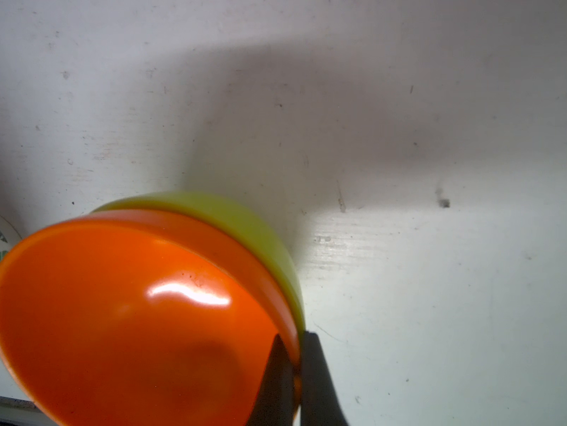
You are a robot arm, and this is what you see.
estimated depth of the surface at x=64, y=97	5.5 inches.
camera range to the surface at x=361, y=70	4.2 inches.
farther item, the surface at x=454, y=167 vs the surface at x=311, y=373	The surface at x=454, y=167.
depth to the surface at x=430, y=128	4.4 inches.
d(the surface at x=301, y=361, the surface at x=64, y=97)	7.0 inches.
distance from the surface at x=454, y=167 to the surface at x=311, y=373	4.3 inches.
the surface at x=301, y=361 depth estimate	3.0 inches.
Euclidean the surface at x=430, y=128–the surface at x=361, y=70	1.6 inches.
